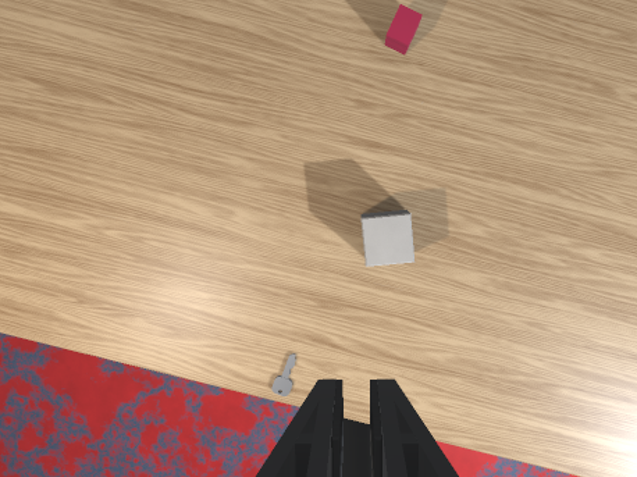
1. I'm checking: pixel <531, 330> further than 74 centimetres from the camera? Write 1 for yes and 0 for no.
0
2. Estimate the true distance between pixel <408, 373> and the cube located at <387, 238>.
15.4 centimetres
3. Which is farther away in this picture, the key located at <284, 378> or the cube located at <387, 238>?
the key
4. Give me the range from the camera to pixel <408, 373>.
47.0 centimetres
5. Find which of pixel <103, 461> and the block located at <402, 29> lies farther from the camera.
pixel <103, 461>
6. How far back from the lens is pixel <295, 302>?
47.2 centimetres
